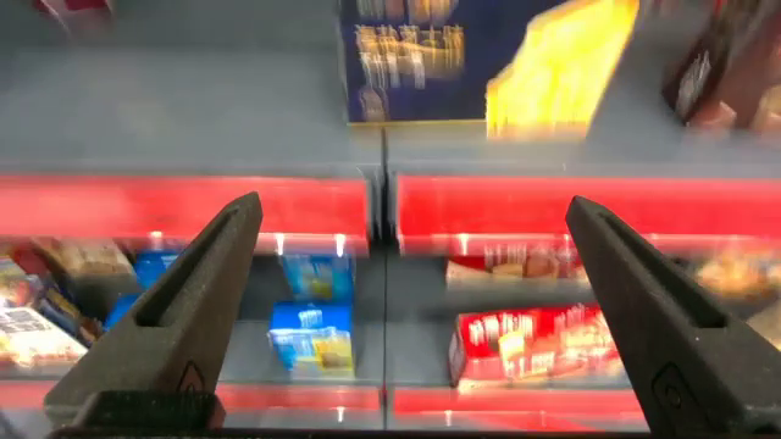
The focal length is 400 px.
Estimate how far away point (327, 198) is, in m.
0.25
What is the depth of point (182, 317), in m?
0.08
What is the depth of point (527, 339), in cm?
50.7
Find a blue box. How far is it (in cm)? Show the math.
Pixel: (321, 273)
Endpoints: (287, 278), (353, 278)
Span in the image = 353 - 287 = 66 px
Physical span ≈ 10.1 cm
Distance from the camera = focal length * physical span / span in the image = 400 * 10.1 / 66 = 61.2 cm
